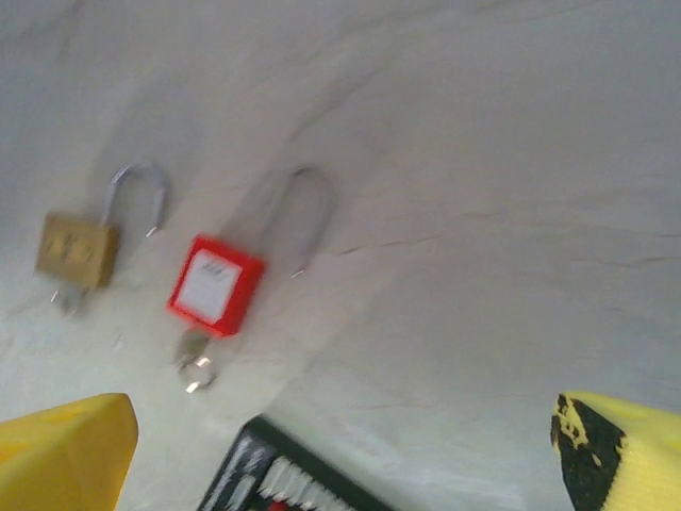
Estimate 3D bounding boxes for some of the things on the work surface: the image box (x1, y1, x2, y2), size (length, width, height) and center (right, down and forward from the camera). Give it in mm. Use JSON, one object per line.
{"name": "brass padlock", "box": [35, 166, 167, 316], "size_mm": [108, 55, 17], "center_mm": [-151, -11, 256]}

